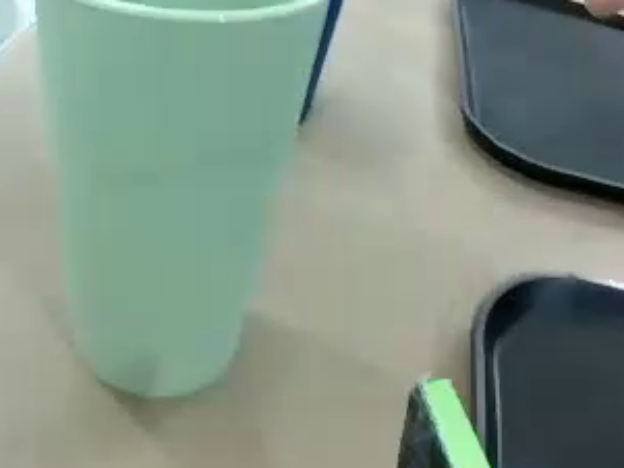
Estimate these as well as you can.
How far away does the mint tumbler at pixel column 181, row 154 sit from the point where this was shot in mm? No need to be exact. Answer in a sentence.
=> Relative to the camera, the mint tumbler at pixel column 181, row 154 sits at a depth of 195 mm.
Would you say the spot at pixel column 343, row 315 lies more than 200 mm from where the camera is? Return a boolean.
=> true
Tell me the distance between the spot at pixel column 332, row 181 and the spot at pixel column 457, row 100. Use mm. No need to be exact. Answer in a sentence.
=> The spot at pixel column 332, row 181 and the spot at pixel column 457, row 100 sit about 153 mm from each other.
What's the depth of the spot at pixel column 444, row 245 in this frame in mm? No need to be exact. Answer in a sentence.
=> From the lens, the spot at pixel column 444, row 245 is about 382 mm away.
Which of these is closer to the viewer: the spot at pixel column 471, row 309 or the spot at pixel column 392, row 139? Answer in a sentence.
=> Of the spot at pixel column 471, row 309 and the spot at pixel column 392, row 139, nearest the camera position is the spot at pixel column 471, row 309.
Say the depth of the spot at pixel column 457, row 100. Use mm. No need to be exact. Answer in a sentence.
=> Relative to the camera, the spot at pixel column 457, row 100 sits at a depth of 514 mm.
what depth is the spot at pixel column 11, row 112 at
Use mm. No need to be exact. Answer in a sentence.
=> From the lens, the spot at pixel column 11, row 112 is about 409 mm away.
